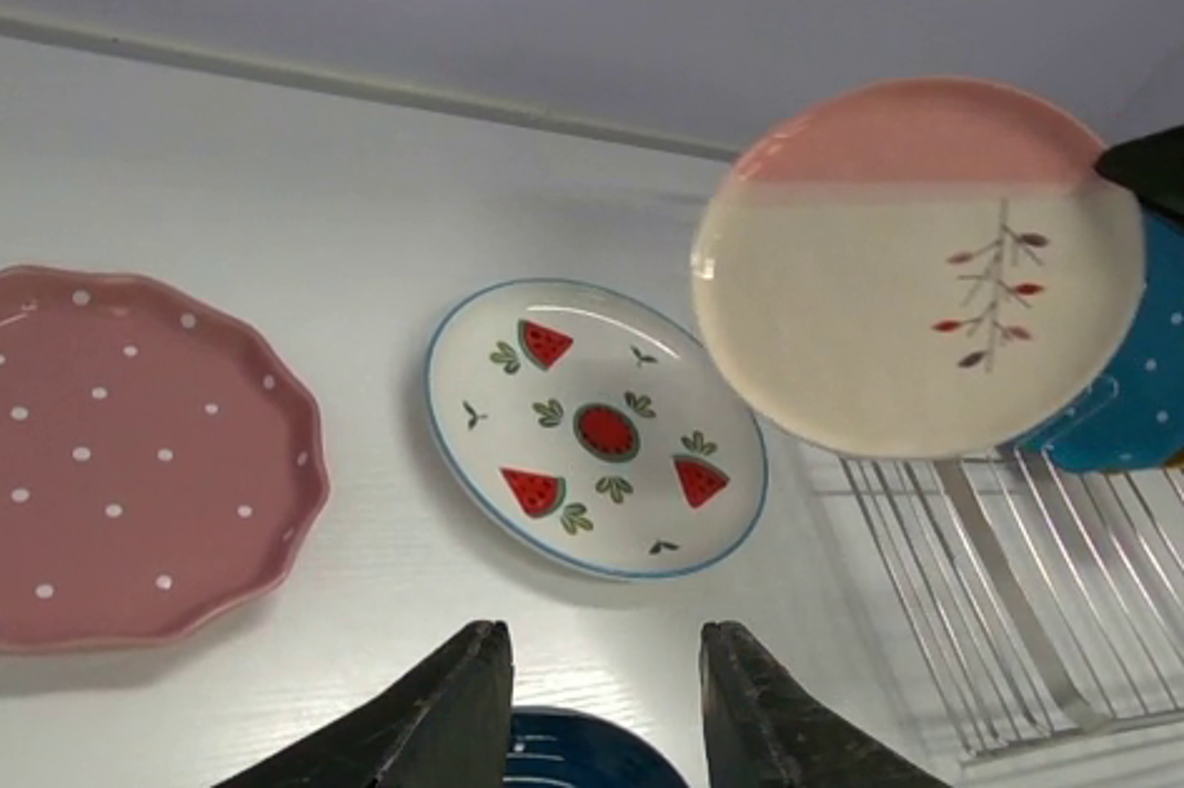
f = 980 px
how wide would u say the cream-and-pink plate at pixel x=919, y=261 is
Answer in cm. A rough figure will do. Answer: 20 centimeters
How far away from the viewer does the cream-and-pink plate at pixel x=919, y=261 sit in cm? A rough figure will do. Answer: 47 centimeters
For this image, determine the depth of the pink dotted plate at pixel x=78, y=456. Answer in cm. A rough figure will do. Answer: 41 centimeters
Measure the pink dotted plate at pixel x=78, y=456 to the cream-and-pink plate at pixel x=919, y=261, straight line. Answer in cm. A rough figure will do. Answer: 39 centimeters
